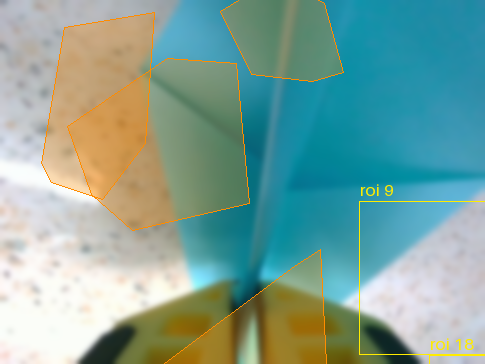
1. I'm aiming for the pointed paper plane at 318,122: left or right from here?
Right
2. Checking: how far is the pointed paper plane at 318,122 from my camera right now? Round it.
Roughly 0.10 meters
